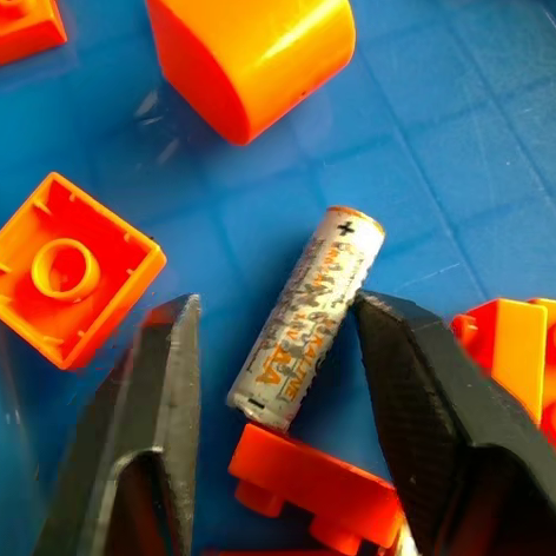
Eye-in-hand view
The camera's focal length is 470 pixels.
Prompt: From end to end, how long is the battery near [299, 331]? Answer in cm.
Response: about 4.8 cm

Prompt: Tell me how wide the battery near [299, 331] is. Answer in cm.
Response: about 1.3 cm

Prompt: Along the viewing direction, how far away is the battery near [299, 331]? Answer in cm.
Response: about 9.3 cm

